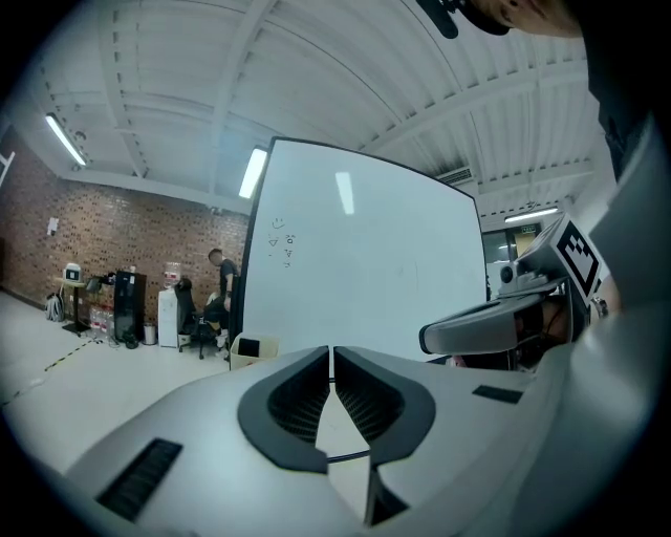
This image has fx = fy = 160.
(1) Guess how far the box seen at [253, 348] is from the lens. In cm, please.
Solution: Roughly 34.1 centimetres from the viewpoint.
(2) Is it the case that the surface at [337, 208] is closer to the camera than the surface at [441, 168]? (yes/no)
Solution: yes
(3) Which is farther out, the surface at [333, 178] or the surface at [212, 246]?
Solution: Farther: the surface at [212, 246]
(4) What's the range from the camera to the surface at [353, 242]? In cm, please.
Solution: Depth: 53.0 centimetres.
(5) What is the true 3D distance from the surface at [353, 242] to the surface at [333, 178]? In cm, please.
Solution: Straight line: 25.9 centimetres.
(6) The surface at [408, 236]: more than 40 centimetres from the lens or not? (yes/no)
Solution: yes
(7) Give the depth of the surface at [321, 248] relative to the camera. In cm, please.
Solution: 50.2 centimetres.
